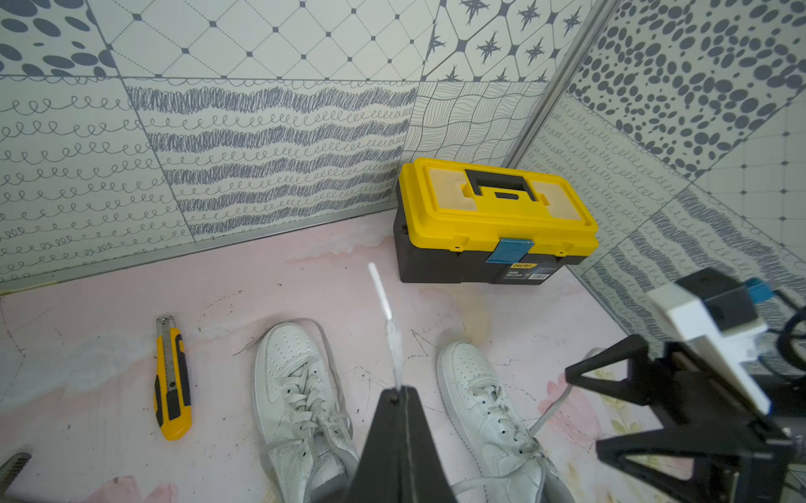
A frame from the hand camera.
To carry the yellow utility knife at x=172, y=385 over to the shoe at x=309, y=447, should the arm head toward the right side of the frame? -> yes
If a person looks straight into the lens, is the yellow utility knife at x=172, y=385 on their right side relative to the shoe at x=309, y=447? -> yes
